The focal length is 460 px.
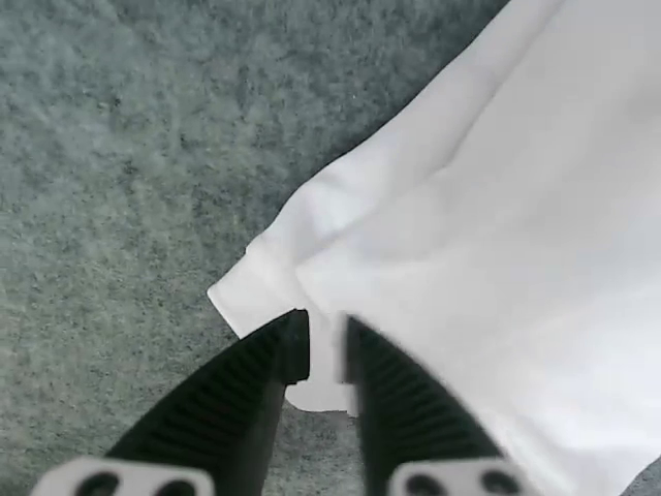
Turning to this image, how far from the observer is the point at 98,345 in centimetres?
21.6

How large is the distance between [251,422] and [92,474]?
2.9cm

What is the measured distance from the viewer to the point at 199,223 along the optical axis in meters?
0.19

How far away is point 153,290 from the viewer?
20.1cm

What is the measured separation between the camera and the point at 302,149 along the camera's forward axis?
6.71 inches

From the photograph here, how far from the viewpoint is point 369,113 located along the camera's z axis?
0.537 ft

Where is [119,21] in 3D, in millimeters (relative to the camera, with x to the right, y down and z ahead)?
(-73, -75, 154)

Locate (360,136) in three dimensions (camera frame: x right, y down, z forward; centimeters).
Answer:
(0.7, -4.0, 16.7)

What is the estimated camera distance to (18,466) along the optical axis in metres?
0.26

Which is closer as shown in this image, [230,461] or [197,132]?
[230,461]

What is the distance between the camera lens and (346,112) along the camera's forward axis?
164 mm

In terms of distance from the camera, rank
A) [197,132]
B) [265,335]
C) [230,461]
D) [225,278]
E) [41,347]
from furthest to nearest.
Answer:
1. [41,347]
2. [225,278]
3. [197,132]
4. [265,335]
5. [230,461]

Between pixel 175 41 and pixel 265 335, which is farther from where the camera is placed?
pixel 175 41

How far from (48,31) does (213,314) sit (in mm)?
121

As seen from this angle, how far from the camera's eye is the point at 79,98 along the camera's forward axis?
16.6 cm

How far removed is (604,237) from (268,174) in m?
0.12

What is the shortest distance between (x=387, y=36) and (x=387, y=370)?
108 mm
